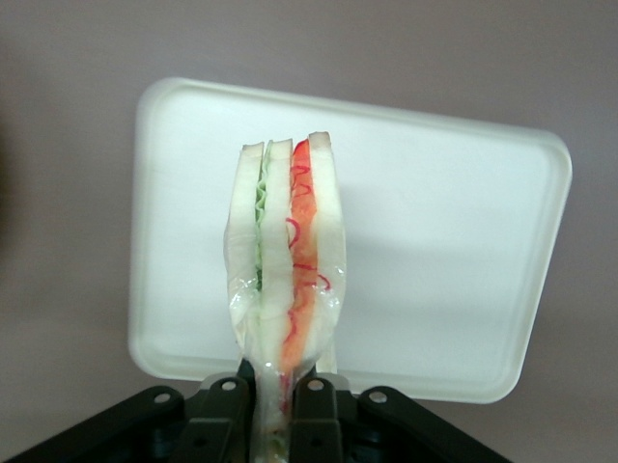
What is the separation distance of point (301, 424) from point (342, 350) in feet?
0.932

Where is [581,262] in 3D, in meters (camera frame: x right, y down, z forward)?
(0.266, 0.026, 0.366)

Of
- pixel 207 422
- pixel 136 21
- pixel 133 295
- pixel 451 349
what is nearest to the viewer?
pixel 207 422

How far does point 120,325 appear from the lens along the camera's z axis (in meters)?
0.350

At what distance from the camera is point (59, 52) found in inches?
11.99

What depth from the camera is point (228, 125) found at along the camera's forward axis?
321 mm

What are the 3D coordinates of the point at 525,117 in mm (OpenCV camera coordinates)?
(194, -108, 337)

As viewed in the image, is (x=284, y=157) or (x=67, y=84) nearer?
(x=284, y=157)

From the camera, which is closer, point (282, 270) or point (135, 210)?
point (282, 270)

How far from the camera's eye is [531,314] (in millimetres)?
371

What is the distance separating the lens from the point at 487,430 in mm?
396

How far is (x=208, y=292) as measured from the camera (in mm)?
348

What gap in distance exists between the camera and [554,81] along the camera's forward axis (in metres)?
0.333

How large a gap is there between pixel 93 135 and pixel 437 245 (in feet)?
1.056

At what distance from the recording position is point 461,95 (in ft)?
1.085

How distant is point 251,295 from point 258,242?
0.020 metres

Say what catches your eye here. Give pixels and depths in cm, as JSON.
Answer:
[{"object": "sandwich", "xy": [286, 261], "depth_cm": 13.6}, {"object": "tray", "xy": [455, 251], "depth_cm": 35.4}]

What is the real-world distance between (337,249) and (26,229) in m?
0.323
